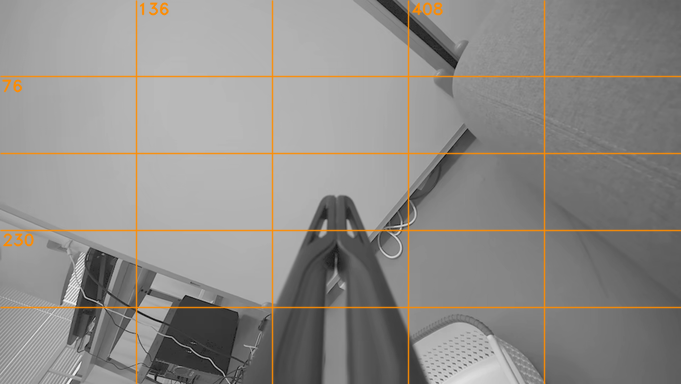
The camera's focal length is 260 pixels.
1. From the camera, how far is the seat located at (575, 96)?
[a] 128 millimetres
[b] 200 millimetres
b
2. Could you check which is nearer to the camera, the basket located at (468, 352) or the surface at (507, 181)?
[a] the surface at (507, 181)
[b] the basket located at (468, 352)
b
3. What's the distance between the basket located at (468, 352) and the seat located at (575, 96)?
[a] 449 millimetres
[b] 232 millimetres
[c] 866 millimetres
a
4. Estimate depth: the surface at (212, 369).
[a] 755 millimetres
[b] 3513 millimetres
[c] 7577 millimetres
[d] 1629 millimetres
d
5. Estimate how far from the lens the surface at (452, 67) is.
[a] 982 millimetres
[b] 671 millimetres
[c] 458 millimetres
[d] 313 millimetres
b
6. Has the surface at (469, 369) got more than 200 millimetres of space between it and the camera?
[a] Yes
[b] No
a
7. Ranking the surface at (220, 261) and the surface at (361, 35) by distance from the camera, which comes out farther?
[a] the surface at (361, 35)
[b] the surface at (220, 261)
b
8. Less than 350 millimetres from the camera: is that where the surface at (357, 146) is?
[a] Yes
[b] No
b
